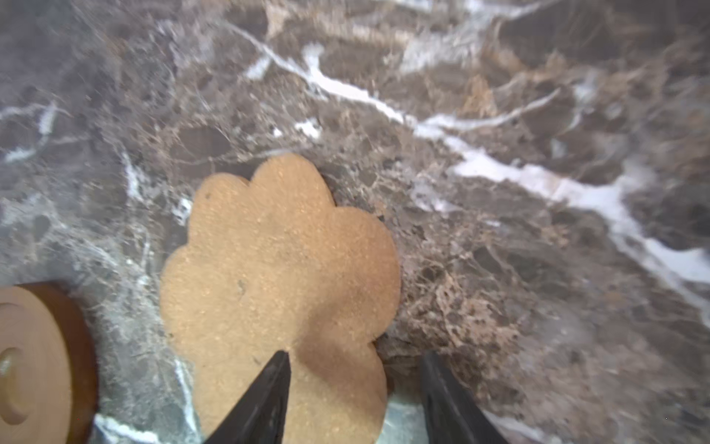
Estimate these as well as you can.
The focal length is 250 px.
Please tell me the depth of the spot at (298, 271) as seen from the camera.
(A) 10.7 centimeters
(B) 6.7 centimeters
(A)

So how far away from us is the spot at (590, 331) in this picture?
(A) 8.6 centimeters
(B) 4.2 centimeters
(A)

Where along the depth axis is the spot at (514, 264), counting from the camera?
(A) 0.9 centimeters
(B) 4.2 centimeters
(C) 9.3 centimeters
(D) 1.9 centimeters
(C)

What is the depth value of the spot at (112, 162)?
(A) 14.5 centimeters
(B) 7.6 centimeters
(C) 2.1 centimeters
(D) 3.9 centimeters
(A)

